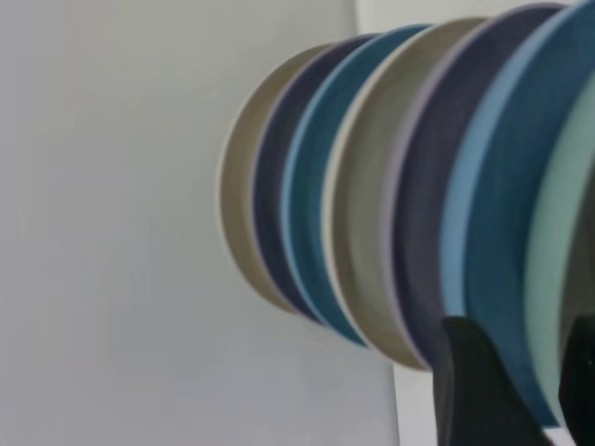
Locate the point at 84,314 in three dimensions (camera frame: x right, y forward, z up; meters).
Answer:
(-0.162, 0.422, -0.062)

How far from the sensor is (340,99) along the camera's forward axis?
1.047ft

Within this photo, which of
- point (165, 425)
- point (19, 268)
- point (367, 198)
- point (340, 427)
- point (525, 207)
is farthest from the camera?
point (340, 427)

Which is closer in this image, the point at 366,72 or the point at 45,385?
the point at 366,72

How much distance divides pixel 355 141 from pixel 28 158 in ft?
0.790

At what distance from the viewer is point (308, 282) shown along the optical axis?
12.56 inches

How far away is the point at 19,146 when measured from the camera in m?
0.393

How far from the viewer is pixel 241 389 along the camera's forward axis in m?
0.491

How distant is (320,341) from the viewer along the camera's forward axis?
0.528 metres

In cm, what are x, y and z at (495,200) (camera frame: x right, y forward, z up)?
(7.5, 22.5, 1.2)

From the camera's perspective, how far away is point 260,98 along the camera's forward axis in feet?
1.176

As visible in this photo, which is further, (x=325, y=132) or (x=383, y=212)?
(x=325, y=132)

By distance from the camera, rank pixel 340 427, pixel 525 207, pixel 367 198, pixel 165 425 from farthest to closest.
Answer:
pixel 340 427 > pixel 165 425 > pixel 367 198 > pixel 525 207

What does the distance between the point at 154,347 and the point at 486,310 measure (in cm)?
30.1

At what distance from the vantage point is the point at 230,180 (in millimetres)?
363

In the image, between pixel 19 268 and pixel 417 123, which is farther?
pixel 19 268

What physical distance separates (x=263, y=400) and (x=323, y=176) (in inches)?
10.46

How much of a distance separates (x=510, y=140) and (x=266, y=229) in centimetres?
15.8

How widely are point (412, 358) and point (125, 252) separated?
236 mm

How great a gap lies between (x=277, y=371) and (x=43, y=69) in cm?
30.5

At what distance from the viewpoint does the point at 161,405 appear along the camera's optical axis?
18.00 inches

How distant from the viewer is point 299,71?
0.347 m

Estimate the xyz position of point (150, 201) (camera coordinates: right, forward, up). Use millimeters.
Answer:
(-119, 441, 22)
